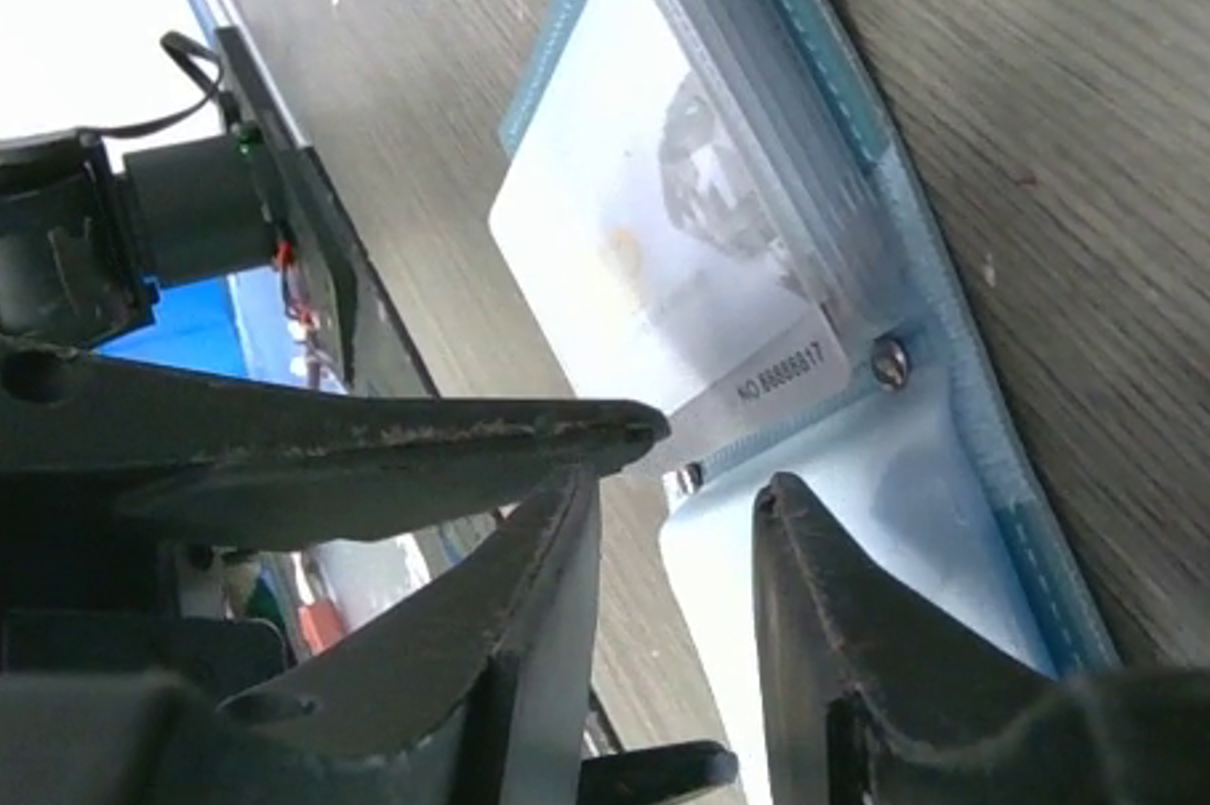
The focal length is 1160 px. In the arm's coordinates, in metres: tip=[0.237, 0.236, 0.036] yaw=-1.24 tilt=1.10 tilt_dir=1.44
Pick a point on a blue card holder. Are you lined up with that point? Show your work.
Blue card holder: pixel (819, 443)
Where the gripper would land if it went straight down: (854, 431)
Error right in the picture ≈ 0.004 m
Error up in the picture ≈ 0.003 m
Picture right, in the arm's axes = (cos(yaw), sin(yaw)) = (cos(-1.24), sin(-1.24)) = (0.325, -0.946)
Picture up, in the arm's axes = (-sin(yaw), cos(yaw)) = (0.946, 0.325)
Move = error right × picture right + error up × picture up = 0.004 × (0.325, -0.946) + 0.003 × (0.946, 0.325) = (0.004, -0.003) m
Goal = tip + move = (0.237, 0.236) + (0.004, -0.003) = (0.241, 0.233) m
Distance to move = √(0.004² + (-0.003)²) = 0.005 m
Lined up (within 0.02 m)? 0.005 < 0.02, so yes
